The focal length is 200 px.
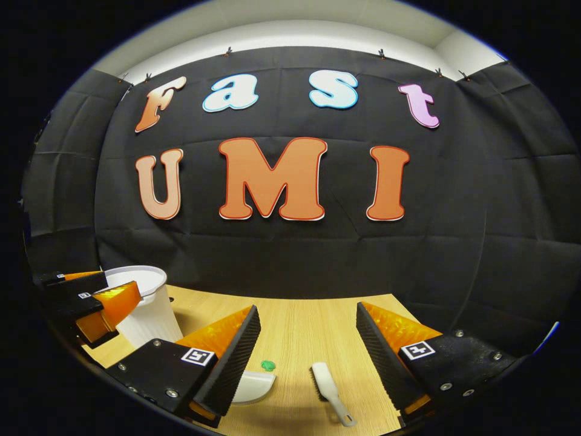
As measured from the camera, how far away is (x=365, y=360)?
347mm

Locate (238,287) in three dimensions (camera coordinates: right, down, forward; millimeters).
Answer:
(-213, 314, 738)

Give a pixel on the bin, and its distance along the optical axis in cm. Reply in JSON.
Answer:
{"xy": [144, 306], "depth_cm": 28.9}

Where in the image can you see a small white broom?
(328, 387)

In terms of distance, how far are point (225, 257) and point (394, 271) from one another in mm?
707

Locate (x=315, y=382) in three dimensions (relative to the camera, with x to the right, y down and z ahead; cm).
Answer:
(5.4, 40.4, 28.8)

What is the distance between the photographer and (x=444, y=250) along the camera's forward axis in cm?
74.2

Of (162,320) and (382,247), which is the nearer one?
(162,320)

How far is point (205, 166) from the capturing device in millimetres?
657

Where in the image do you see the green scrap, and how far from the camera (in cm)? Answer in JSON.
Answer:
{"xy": [268, 365], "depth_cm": 34.6}

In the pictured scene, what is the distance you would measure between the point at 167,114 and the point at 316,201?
2.653ft

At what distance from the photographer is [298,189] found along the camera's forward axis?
66.1 cm

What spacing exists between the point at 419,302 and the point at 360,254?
50.0cm

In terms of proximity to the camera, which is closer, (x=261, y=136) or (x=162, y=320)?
(x=162, y=320)

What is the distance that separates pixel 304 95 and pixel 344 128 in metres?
0.216

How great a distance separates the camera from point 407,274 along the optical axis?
0.758 m

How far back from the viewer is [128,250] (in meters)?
0.732

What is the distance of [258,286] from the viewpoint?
733 mm

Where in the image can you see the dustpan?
(254,386)

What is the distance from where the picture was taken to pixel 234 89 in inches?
25.21
